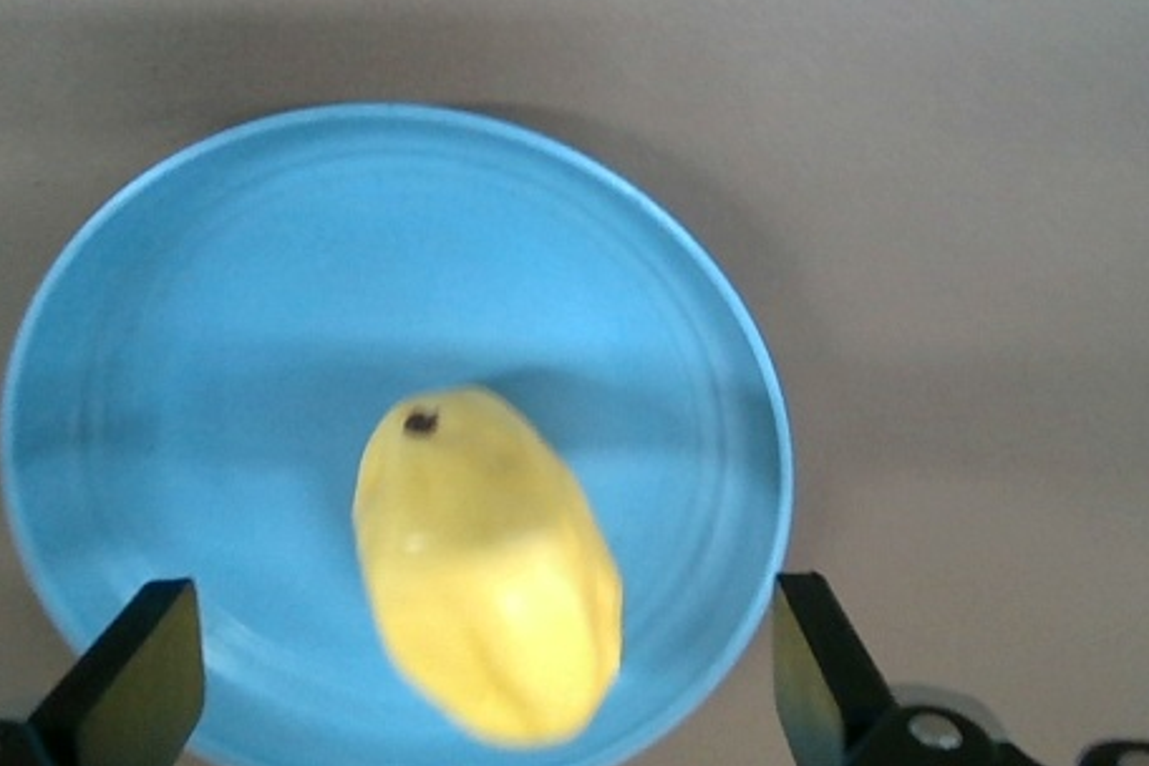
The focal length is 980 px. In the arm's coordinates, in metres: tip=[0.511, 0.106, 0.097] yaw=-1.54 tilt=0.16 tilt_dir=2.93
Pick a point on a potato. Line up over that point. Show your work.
Potato: at (487, 560)
Going straight down, the gripper lands at: (513, 434)
Offset right in the image: about -0.005 m
Offset up in the image: about -0.021 m
Image right, in the arm's axes = (cos(yaw), sin(yaw)) = (cos(-1.54), sin(-1.54)) = (0.031, -1.000)
Image up, in the arm's axes = (-sin(yaw), cos(yaw)) = (1.000, 0.031)
Move = offset right * image right + offset up * image up = -0.005 * (0.031, -1.000) + (-0.021) * (1.000, 0.031) = (-0.021, 0.004) m
New position = tip + move = (0.511, 0.106) + (-0.021, 0.004) = (0.490, 0.110) m
Distance to move = sqrt((-0.021)^2 + 0.004^2) = 0.021 m
Already lined up (within 0.02 m)? 0.021 >= 0.02, so no
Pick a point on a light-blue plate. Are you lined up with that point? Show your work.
Light-blue plate: at (170, 391)
Going straight down, the gripper lands at: (513, 434)
Offset right in the image: about -0.092 m
Offset up in the image: about -0.003 m
Image right, in the arm's axes = (cos(yaw), sin(yaw)) = (cos(-1.54), sin(-1.54)) = (0.031, -1.000)
Image up, in the arm's axes = (-sin(yaw), cos(yaw)) = (1.000, 0.031)
Move = offset right * image right + offset up * image up = -0.092 * (0.031, -1.000) + (-0.003) * (1.000, 0.031) = (-0.006, 0.092) m
New position = tip + move = (0.511, 0.106) + (-0.006, 0.092) = (0.505, 0.198) m
Distance to move = sqrt((-0.006)^2 + 0.092^2) = 0.092 m
Lined up (within 0.02 m)? 0.092 >= 0.02, so no
